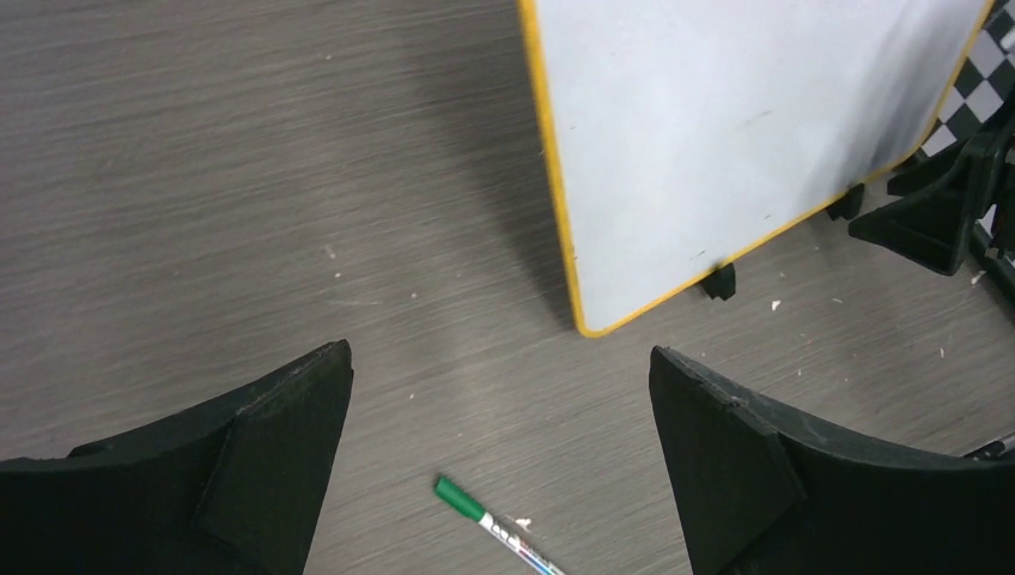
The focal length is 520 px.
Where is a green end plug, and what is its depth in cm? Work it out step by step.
Position in the image: (449, 491)
Opposite edges: (437, 482), (481, 518)
Size in the image = √((481 − 437)² + (518 − 482)²) = 57 px
True size ≈ 4.1 cm
Depth = focal length × true size ÷ size in the image = 520 × 4.1 ÷ 57 = 37.4 cm
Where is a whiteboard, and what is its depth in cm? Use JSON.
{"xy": [728, 107], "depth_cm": 30.3}
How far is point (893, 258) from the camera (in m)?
0.476
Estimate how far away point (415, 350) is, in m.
0.379
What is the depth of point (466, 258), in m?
0.392
